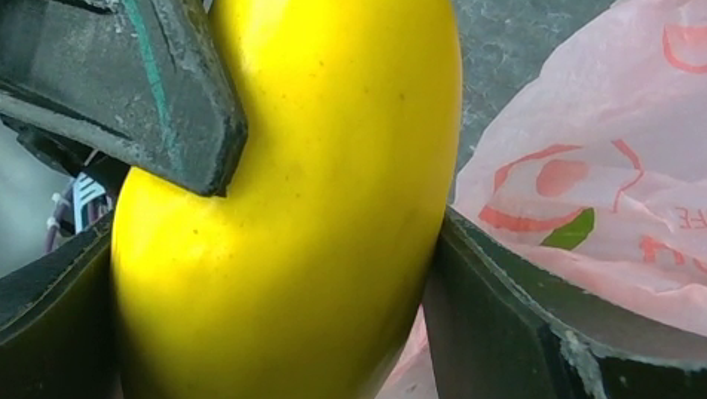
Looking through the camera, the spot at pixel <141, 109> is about 98 mm away.
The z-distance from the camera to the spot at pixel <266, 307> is 101 mm.
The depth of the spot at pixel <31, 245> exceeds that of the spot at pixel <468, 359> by 453 mm.
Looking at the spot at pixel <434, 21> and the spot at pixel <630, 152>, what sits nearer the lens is the spot at pixel <434, 21>.
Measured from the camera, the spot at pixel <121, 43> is 100 mm away.
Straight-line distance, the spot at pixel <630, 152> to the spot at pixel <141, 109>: 228 mm.
